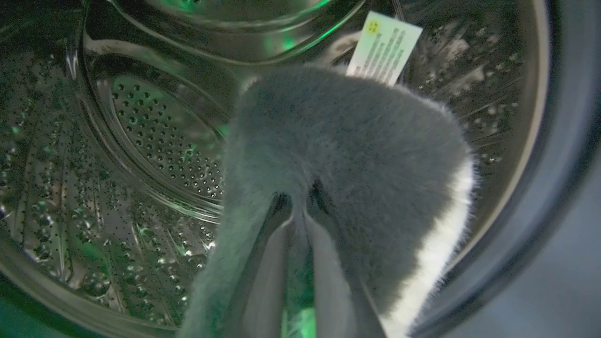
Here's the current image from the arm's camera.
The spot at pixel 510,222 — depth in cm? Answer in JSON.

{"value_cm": 15.2}

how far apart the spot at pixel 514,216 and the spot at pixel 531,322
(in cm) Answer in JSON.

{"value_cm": 6.5}

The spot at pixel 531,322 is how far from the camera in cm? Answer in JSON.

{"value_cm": 13.0}

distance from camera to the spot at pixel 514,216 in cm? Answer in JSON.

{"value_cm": 15.1}

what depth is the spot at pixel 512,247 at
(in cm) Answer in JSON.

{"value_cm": 14.9}

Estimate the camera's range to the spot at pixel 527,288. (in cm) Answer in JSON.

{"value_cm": 13.6}

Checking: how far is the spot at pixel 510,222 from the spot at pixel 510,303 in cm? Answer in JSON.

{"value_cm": 5.3}

